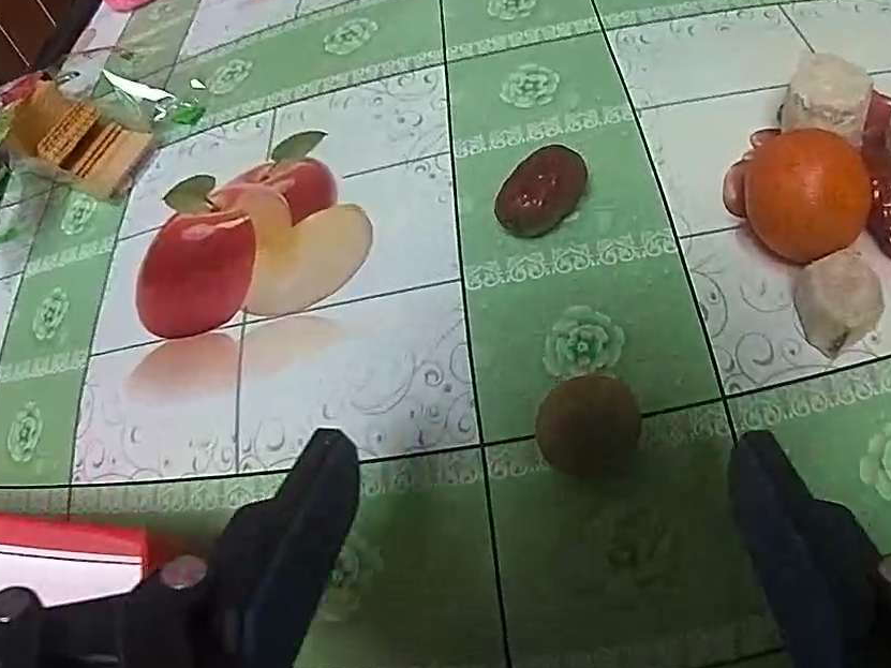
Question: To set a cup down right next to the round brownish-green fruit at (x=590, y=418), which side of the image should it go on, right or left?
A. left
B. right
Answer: B

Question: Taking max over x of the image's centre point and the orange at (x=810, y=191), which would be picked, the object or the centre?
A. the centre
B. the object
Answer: B

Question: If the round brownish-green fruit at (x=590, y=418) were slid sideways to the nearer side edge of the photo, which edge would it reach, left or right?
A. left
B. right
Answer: B

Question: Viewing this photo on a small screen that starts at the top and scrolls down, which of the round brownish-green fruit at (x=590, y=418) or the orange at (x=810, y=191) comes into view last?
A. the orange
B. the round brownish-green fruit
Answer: B

